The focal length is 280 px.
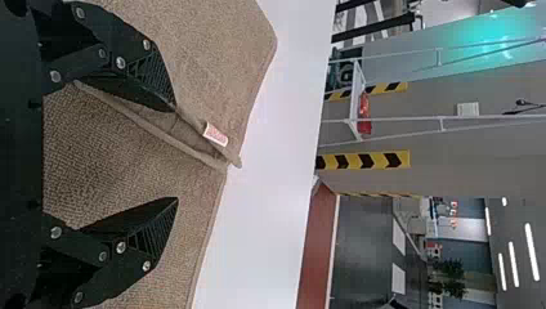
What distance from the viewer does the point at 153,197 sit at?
0.233 m

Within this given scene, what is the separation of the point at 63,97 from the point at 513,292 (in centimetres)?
1215.8

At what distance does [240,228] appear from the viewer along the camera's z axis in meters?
0.319

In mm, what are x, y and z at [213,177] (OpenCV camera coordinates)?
(-66, 24, 288)

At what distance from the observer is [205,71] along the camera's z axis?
279 mm

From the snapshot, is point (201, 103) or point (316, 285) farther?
point (316, 285)

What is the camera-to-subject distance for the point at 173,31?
248mm

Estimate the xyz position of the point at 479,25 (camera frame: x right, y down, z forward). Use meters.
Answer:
(1.592, -1.009, 2.178)

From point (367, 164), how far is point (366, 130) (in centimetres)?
27.2

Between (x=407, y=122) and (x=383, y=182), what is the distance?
1.912 ft

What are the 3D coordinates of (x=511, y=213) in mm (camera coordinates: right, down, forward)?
(6845, 1746, 8081)

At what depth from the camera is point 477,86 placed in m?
1.942

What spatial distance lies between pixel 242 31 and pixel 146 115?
16.9 centimetres

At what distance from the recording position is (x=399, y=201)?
6401 mm

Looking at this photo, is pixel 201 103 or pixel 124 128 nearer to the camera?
pixel 124 128

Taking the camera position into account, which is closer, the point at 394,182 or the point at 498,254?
the point at 394,182

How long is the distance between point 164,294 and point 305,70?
1.316 ft

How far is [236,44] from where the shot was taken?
32.0cm

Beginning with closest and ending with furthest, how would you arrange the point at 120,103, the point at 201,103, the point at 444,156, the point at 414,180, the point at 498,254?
the point at 120,103
the point at 201,103
the point at 444,156
the point at 414,180
the point at 498,254

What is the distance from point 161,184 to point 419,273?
458.09 inches

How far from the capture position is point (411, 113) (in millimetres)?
2100

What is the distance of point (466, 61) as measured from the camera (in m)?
2.046

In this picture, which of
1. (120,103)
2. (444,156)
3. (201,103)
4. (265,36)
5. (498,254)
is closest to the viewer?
(120,103)
